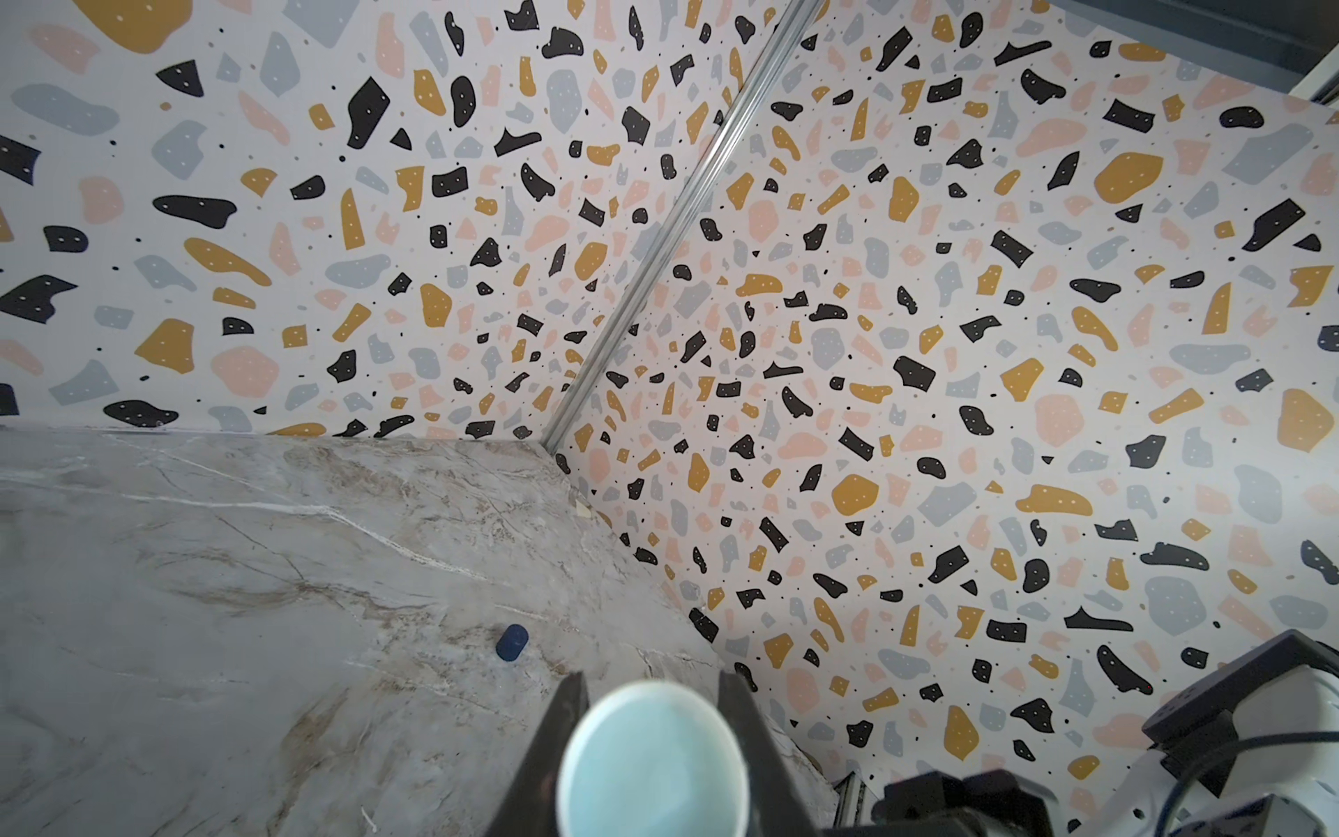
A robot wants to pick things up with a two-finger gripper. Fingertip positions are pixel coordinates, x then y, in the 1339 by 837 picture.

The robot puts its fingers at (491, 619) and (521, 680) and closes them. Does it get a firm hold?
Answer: Yes

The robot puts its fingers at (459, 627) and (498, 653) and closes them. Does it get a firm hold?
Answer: No

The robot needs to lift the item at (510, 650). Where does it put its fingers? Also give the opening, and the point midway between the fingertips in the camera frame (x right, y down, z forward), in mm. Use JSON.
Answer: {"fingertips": [[491, 634], [527, 661]], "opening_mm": 46, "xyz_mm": [-158, 202, 492]}

